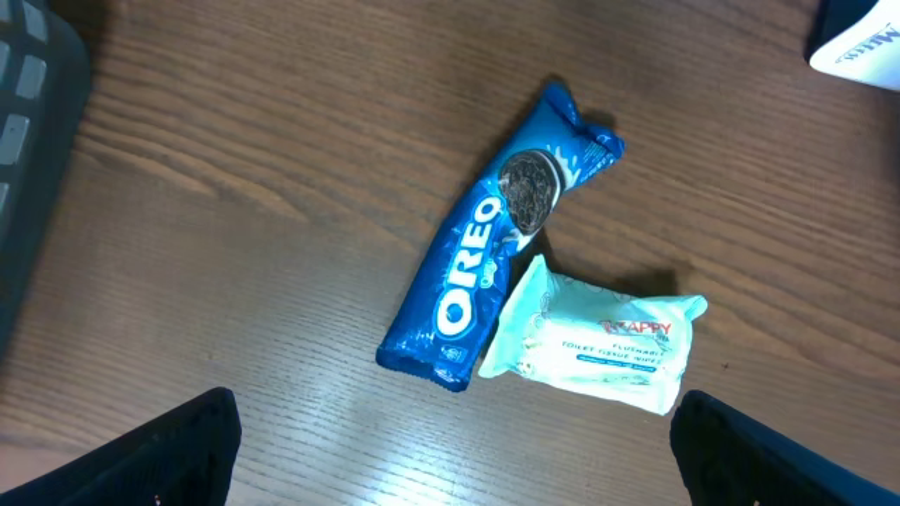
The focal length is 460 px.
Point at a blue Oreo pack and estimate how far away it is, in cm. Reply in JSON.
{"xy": [560, 148], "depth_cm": 26.2}
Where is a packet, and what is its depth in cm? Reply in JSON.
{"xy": [595, 342], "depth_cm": 26.1}
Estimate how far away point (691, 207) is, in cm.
29.4
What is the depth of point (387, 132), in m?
0.288
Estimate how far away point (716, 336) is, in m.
0.300
